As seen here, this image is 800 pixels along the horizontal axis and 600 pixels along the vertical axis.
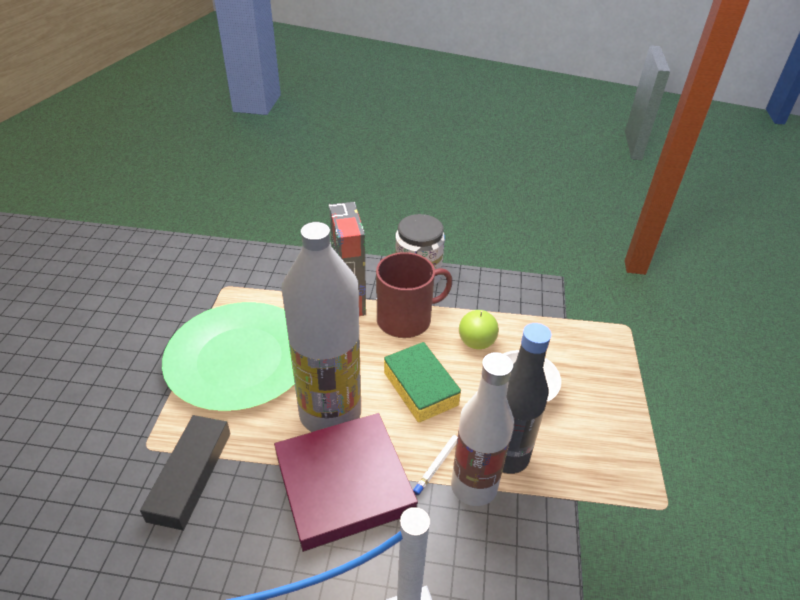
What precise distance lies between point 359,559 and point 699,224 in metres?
2.34

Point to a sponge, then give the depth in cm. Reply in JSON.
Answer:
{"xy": [421, 381], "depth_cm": 88.0}

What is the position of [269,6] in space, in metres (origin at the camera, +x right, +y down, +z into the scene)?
(-0.600, -1.349, 2.892)

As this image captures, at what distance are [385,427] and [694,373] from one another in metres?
1.39

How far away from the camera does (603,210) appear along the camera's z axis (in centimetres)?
251.2

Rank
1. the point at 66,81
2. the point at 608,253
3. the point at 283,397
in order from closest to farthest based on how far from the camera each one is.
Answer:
1. the point at 283,397
2. the point at 608,253
3. the point at 66,81

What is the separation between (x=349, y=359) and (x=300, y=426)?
156mm

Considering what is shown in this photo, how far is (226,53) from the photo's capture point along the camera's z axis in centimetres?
286.1

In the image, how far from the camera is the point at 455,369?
3.098ft

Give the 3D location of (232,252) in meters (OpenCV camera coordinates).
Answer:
(-0.303, -0.086, 1.139)

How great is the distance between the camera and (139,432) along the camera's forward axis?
85.0cm

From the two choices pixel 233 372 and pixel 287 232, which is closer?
pixel 233 372

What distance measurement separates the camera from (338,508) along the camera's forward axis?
2.439 ft

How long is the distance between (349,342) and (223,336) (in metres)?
0.31

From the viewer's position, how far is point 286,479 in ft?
2.53

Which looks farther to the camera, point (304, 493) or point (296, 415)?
point (296, 415)

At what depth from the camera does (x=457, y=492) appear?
78.1cm

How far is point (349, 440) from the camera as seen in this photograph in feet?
2.67
